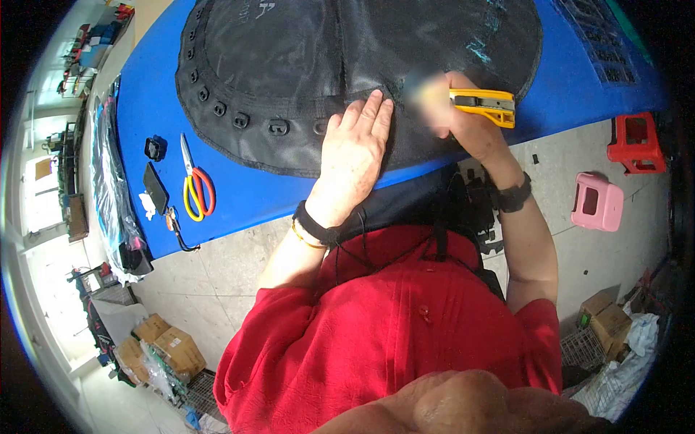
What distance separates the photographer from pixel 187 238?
468mm

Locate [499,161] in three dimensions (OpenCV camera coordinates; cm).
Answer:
(19.1, -6.2, 22.3)

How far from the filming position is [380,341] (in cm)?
18.4

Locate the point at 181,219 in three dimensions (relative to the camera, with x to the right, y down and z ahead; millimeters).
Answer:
(-421, 19, 460)

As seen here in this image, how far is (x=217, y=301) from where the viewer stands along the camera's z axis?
5.209 feet

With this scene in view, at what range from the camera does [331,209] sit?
0.937 feet

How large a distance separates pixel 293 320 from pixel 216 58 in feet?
1.777

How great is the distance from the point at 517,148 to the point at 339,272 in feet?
3.509

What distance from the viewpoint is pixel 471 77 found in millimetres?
256

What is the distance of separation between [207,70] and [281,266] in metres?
0.460

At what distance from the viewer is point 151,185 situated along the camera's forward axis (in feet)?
1.579

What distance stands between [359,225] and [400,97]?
23.7 cm

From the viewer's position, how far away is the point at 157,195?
475mm

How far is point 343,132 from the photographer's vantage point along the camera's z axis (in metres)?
0.265

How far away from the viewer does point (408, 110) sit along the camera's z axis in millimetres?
293

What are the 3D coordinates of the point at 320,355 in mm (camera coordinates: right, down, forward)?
(-23, 137, 179)

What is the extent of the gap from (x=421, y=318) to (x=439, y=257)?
17.5 cm
